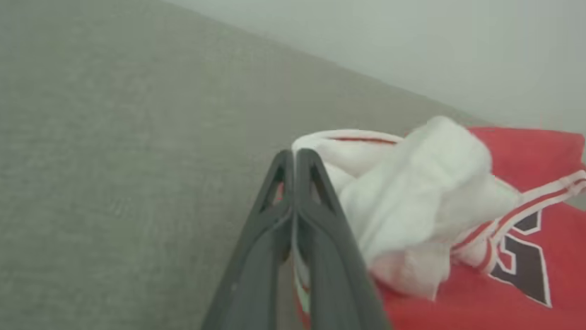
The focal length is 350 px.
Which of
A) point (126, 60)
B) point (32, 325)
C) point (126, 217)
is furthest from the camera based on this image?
point (126, 60)

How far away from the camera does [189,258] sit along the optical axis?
0.160m

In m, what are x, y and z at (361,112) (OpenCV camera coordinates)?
(0.064, -0.049, 0.316)

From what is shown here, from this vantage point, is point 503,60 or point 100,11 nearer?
point 100,11

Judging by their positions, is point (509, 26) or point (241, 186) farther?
point (509, 26)

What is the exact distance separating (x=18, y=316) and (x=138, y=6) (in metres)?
0.246

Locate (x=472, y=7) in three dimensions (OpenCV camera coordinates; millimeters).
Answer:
(264, -231, 487)

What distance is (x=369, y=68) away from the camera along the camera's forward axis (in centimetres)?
55.1

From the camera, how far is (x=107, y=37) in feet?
0.756

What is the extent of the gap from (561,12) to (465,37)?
0.144 m

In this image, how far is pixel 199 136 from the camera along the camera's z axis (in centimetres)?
20.7

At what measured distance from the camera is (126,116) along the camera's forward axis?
19.3 centimetres

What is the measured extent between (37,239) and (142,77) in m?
0.120

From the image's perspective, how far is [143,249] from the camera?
6.05 inches

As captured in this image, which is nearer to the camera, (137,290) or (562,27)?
(137,290)

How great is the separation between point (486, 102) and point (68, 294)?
67.4 centimetres

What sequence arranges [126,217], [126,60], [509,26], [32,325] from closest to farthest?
[32,325]
[126,217]
[126,60]
[509,26]

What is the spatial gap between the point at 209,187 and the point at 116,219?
0.160 ft

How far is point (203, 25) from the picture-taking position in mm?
302

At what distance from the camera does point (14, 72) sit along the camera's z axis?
18.0 cm

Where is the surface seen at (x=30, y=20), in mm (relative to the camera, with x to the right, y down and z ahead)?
(-169, -93, 211)

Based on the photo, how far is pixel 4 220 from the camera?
5.37 inches

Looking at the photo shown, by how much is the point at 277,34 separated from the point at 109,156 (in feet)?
1.274
